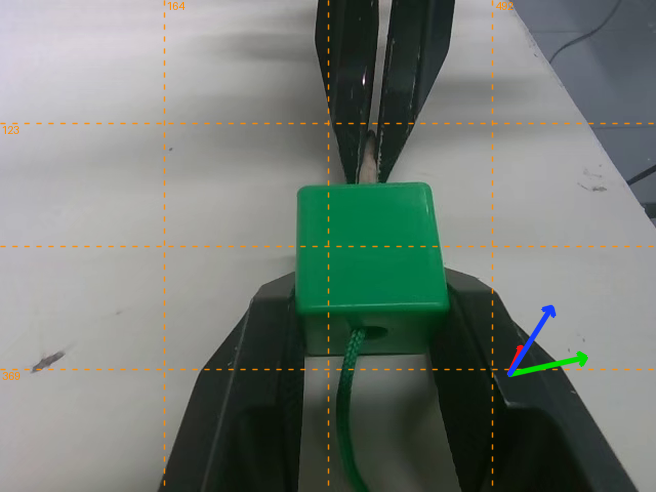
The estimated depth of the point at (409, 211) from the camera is 82 millimetres.
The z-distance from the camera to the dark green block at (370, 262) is 76 millimetres.
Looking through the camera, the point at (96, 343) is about 98 millimetres away.
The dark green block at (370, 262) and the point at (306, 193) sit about 21 millimetres from each other.
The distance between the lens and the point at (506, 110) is 139 millimetres.
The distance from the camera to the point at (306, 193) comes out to 84 millimetres.
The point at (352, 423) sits 85 millimetres from the camera.
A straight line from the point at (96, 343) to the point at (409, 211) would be 80 millimetres long.
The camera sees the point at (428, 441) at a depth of 83 millimetres.
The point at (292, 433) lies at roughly 68 millimetres from the camera.
